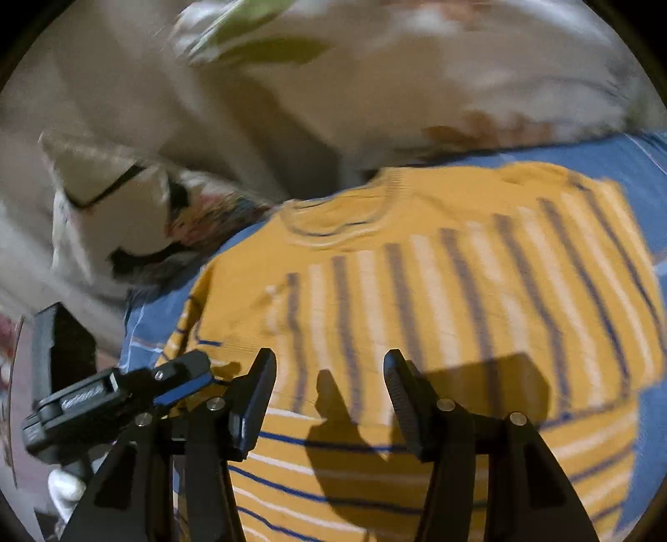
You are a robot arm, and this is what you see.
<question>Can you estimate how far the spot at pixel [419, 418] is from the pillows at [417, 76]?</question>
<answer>Roughly 21cm in a straight line.</answer>
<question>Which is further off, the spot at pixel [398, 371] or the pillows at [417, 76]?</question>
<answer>The pillows at [417, 76] is more distant.</answer>
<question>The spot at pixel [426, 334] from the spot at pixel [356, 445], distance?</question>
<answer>Best guess: 8cm.</answer>
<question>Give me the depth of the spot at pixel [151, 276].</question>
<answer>The depth is 36cm.</answer>
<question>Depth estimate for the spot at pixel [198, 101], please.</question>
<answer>19cm.</answer>
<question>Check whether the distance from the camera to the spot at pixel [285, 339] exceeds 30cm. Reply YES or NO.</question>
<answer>NO</answer>
